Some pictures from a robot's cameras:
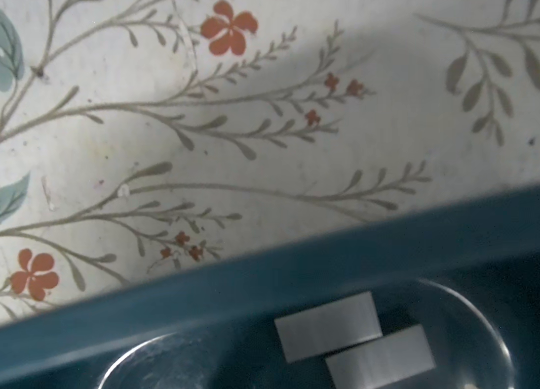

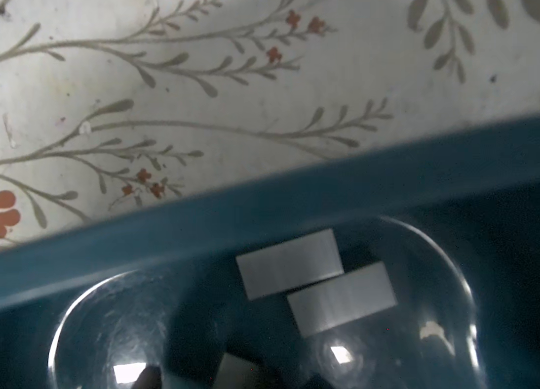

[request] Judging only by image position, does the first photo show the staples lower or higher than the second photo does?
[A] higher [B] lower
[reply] [B]
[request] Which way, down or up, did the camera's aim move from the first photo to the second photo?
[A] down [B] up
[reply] [A]
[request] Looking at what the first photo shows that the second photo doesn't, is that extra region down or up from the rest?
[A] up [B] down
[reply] [A]
